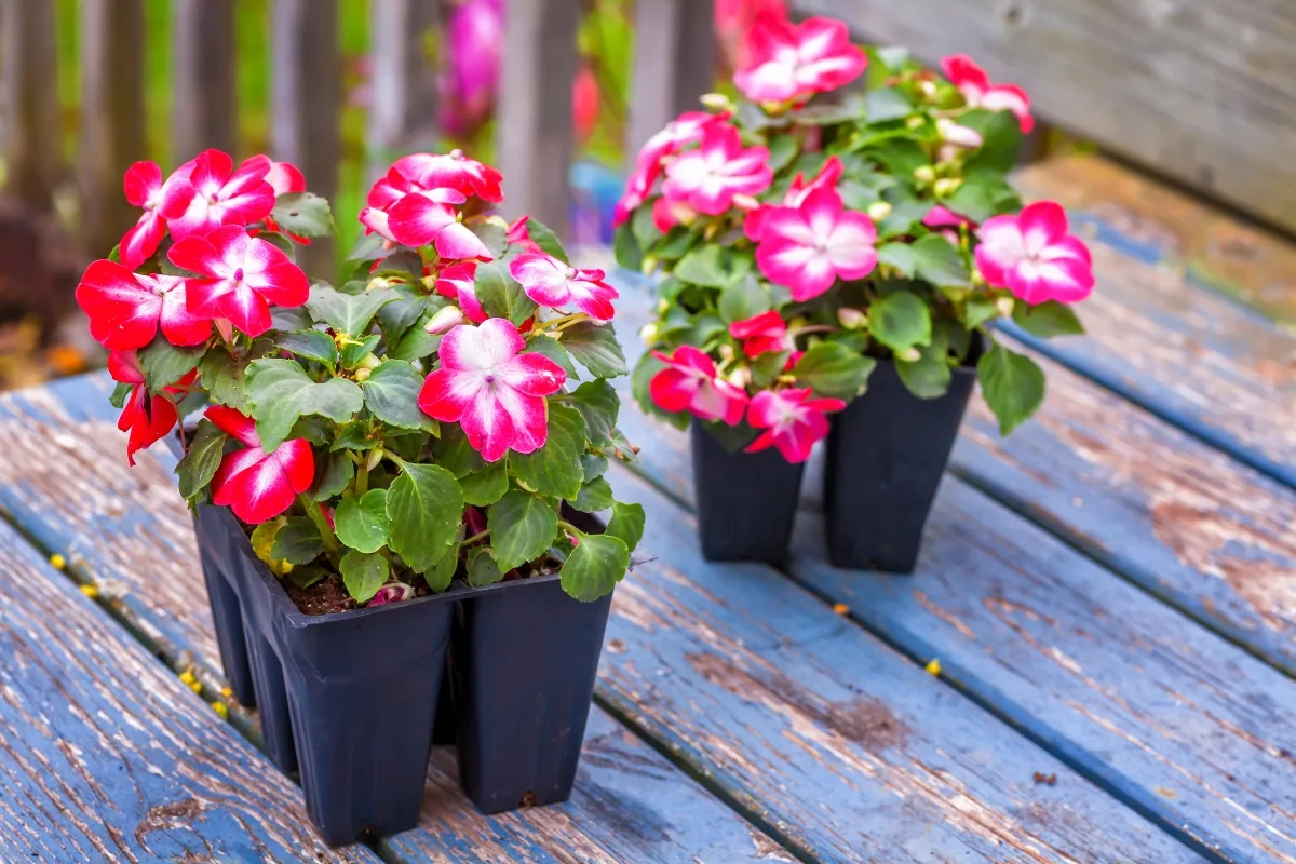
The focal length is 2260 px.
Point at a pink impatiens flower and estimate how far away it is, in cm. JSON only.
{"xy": [493, 389], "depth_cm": 60.4}
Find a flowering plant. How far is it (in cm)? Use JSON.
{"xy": [372, 376], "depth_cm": 60.9}
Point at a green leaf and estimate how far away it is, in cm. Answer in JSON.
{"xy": [294, 397], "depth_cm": 59.0}
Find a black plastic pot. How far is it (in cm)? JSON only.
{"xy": [336, 687], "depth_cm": 62.7}
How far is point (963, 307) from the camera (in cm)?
75.3
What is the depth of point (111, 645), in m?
0.744
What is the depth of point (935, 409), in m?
0.761
